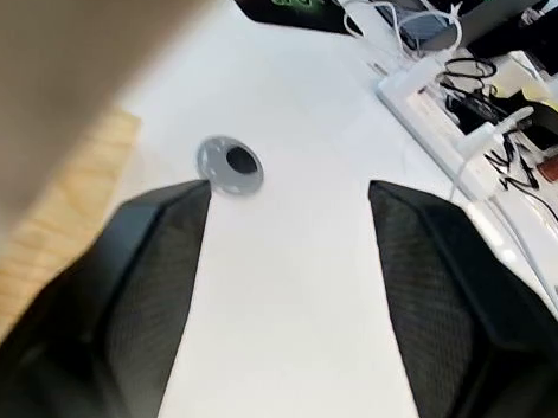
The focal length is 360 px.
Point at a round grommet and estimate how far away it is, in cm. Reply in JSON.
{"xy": [232, 168], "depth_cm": 27.5}
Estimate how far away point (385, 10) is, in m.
0.772
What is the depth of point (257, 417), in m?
0.190
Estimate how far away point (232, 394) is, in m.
0.190
